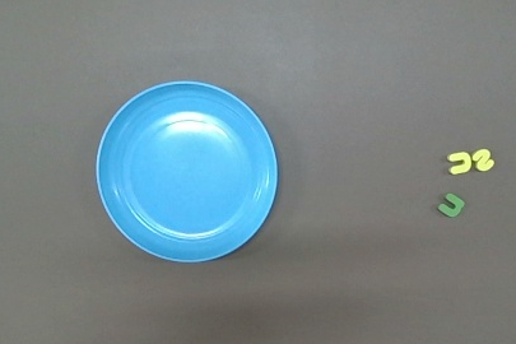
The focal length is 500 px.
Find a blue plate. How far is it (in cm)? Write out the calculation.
Pixel: (186, 171)
Edges: (122, 107), (252, 236)
Size in pixels = sqrt((252 - 122)^2 + (236 - 107)^2) = 183 px
Real size: about 19.8 cm
Depth = focal length * real size / size in pixels = 500 * 19.8 / 183 = 54.1 cm
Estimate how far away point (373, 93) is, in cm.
54.9
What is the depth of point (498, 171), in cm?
56.3
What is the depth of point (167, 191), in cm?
55.9
